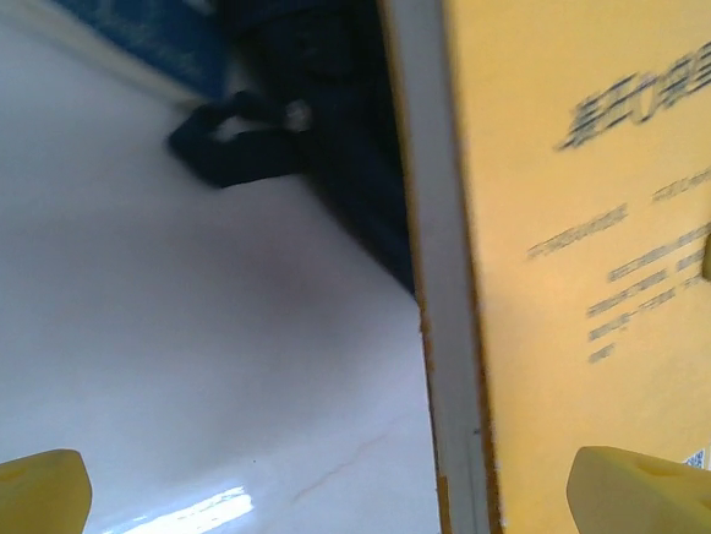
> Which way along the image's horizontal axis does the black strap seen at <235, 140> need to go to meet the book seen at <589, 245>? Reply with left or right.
right
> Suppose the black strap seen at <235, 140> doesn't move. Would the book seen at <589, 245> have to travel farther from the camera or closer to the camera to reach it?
farther
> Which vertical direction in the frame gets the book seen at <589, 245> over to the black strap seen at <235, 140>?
up
